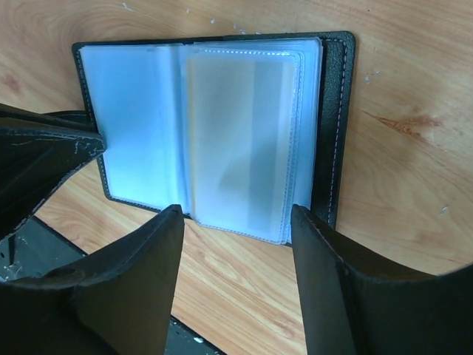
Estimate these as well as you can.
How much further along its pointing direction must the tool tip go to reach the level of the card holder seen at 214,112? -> About 1.6 in.
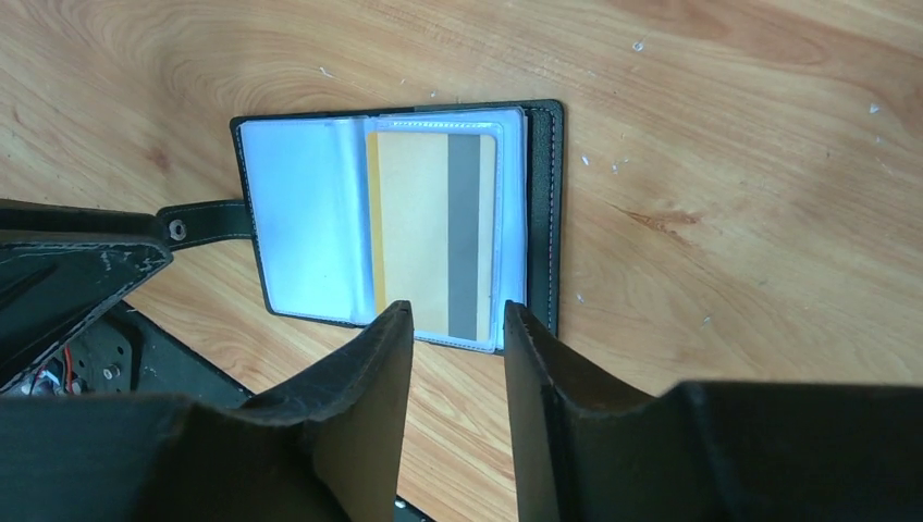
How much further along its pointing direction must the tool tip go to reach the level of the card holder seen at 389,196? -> About 2.5 in.
